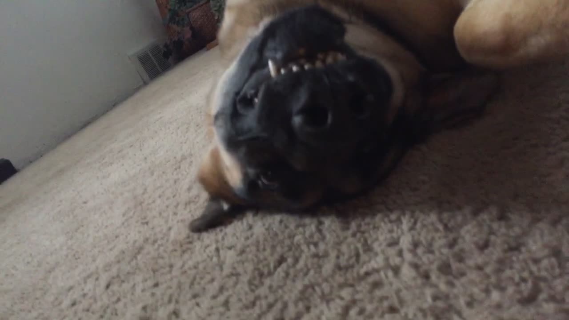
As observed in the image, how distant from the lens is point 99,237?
4.13 ft

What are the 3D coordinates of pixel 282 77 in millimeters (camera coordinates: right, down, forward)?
(-3, -142, 846)

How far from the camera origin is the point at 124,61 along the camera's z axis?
3.75 meters

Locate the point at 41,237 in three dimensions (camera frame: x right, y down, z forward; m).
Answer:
(-0.72, 0.23, 1.46)

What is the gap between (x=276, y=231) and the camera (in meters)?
0.95

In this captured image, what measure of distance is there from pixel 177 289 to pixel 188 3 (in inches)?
133

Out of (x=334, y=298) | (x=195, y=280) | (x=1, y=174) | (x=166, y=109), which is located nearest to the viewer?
(x=334, y=298)

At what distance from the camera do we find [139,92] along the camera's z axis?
138 inches

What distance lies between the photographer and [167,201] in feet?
4.17

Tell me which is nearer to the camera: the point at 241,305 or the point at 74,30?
the point at 241,305

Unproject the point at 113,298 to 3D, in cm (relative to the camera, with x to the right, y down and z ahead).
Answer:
(-34, 27, 98)

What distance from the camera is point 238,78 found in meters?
1.02

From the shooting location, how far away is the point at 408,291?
718 mm

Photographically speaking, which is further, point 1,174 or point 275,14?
point 1,174

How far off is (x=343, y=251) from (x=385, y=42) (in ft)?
1.46

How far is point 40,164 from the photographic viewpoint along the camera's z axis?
2738 millimetres

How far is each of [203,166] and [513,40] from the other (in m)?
0.72

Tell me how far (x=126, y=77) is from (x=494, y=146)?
3284mm

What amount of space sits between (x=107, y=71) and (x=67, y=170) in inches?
63.5

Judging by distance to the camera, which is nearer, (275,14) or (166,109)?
(275,14)

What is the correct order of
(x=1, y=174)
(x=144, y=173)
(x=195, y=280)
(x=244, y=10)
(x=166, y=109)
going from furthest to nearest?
(x=1, y=174)
(x=166, y=109)
(x=144, y=173)
(x=244, y=10)
(x=195, y=280)

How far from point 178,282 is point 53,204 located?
100cm

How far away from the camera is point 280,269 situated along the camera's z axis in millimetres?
860
